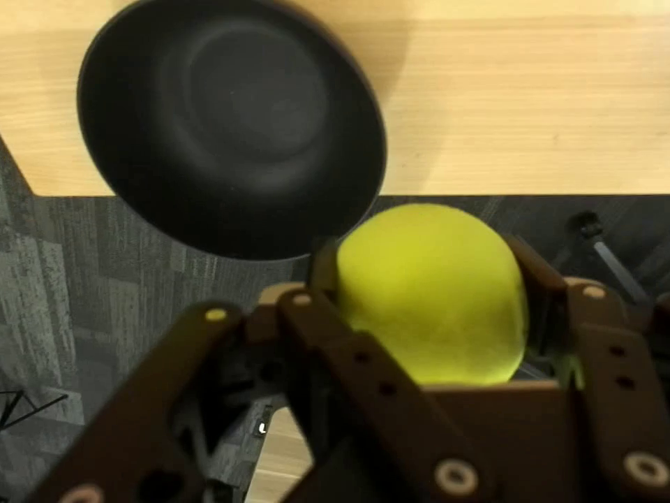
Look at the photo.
Prompt: Depth to the spot at pixel (252, 62), please. (in centimetres)
Response: 31.9 cm.

Prompt: The spot at pixel (4, 406) is how far from the camera, in centimetres?
Response: 228.4 cm.

Prompt: Give me the difference in range between the spot at pixel (609, 276) and the spot at pixel (123, 89), the first being farther. (in centimetres)
Response: 126.4 cm.

